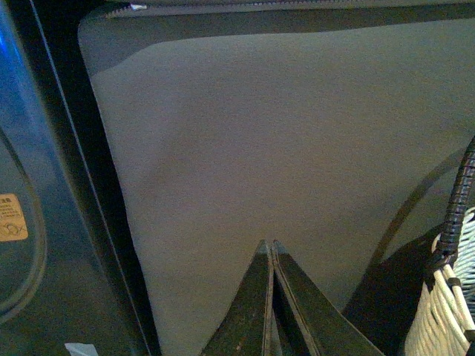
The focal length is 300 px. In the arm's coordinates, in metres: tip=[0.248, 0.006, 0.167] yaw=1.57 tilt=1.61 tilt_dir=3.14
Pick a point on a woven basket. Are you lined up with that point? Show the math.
Woven basket: pixel (453, 297)
Where the gripper would land if lowered straight down: (260, 247)
Gap right in the picture ≈ 0.122 m
Gap up in the picture ≈ 0.048 m, ignoring height (the point only appears below the landing spot because of the viewpoint)
Picture right, in the arm's axes = (cos(yaw), sin(yaw)) = (cos(1.57), sin(1.57)) = (0.001, 1.000)
Picture up, in the arm's axes = (-sin(yaw), cos(yaw)) = (-1.000, 0.001)
Move = gap right · picture right + gap up · picture up = 0.122 · (0.001, 1.000) + 0.048 · (-1.000, 0.001) = (-0.048, 0.122) m
Goal = tip + move = (0.248, 0.006) + (-0.048, 0.122) = (0.200, 0.128) m
Length of the move = √((-0.048)² + 0.122²) = 0.131 m
Lined up (within 0.02 m)? 0.131 ≥ 0.02, so no
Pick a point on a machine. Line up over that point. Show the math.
Machine: pixel (44, 222)
Where the gripper would land if lowered straight down: (260, 247)
Gap right in the picture ≈ -0.208 m
Gap up in the picture ≈ 0.166 m
Picture right, in the arm's axes = (cos(yaw), sin(yaw)) = (cos(1.57), sin(1.57)) = (0.001, 1.000)
Picture up, in the arm's axes = (-sin(yaw), cos(yaw)) = (-1.000, 0.001)
Move = gap right · picture right + gap up · picture up = -0.208 · (0.001, 1.000) + 0.166 · (-1.000, 0.001) = (-0.166, -0.208) m
Goal = tip + move = (0.248, 0.006) + (-0.166, -0.208) = (0.082, -0.202) m
Length of the move = √((-0.166)² + (-0.208)²) = 0.266 m
Lined up to begin with (within 0.02 m)? 0.266 ≥ 0.02, so no
